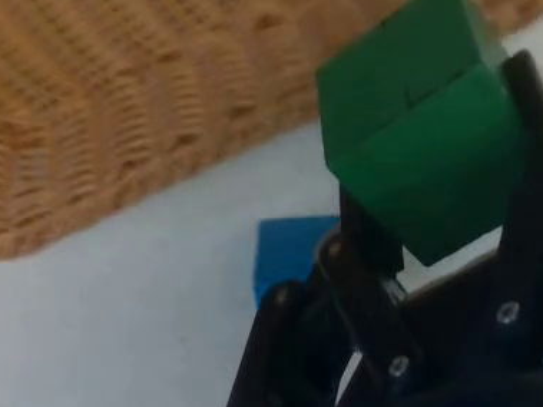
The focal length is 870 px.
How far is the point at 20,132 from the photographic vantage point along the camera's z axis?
406 millimetres

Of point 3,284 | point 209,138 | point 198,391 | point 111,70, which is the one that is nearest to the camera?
point 209,138

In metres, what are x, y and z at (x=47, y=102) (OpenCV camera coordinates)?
(-0.098, -0.044, 0.397)

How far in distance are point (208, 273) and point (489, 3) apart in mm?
221

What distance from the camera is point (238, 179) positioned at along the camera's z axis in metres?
0.43

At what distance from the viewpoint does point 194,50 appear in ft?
1.23

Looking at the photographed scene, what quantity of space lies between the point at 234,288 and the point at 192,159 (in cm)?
13.6

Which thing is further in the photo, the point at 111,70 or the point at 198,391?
the point at 198,391

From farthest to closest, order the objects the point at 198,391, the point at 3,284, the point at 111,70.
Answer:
1. the point at 198,391
2. the point at 3,284
3. the point at 111,70

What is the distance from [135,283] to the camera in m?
0.47

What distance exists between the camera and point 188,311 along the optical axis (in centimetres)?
48.4

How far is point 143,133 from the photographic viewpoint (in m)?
0.37

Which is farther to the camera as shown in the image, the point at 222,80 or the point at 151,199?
the point at 151,199

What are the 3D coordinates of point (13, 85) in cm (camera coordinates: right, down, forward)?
(-11.1, -5.1, 39.2)

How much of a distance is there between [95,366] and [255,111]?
23.5cm

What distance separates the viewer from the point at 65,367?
0.51 metres

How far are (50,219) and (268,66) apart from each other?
0.11 metres

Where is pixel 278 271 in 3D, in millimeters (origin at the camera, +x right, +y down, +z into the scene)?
(3, 32, 408)

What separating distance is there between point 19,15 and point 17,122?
0.174 feet

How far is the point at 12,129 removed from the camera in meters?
0.41

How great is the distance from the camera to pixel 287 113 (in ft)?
1.10

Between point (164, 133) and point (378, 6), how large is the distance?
0.10m

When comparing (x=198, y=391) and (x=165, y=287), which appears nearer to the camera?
(x=165, y=287)
